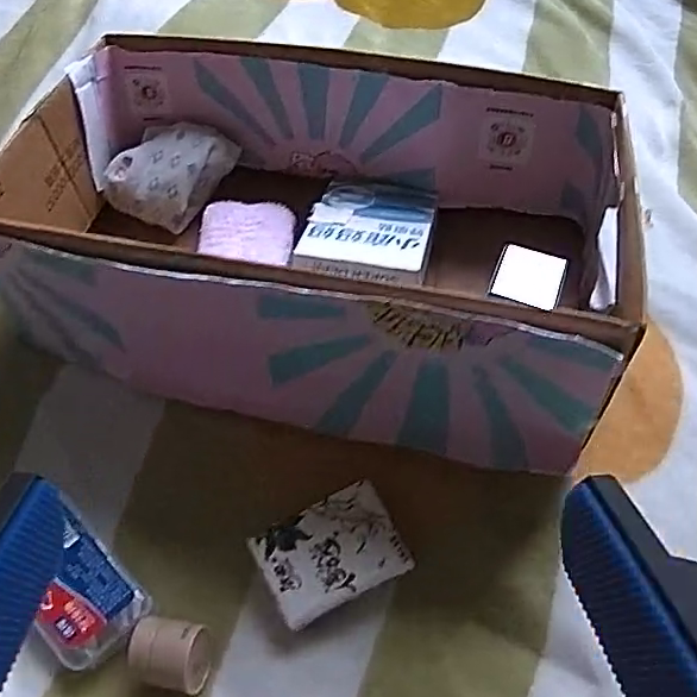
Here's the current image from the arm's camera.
Accounting for perspective, the smaller of the cardboard box at (454, 370) and the white patterned packet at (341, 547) is the white patterned packet.
direction to move the white patterned packet to reach the cardboard box at (454, 370), left or right: right
Considering only the image's vertical axis, the way the white patterned packet lies from the cardboard box at (454, 370) is down.
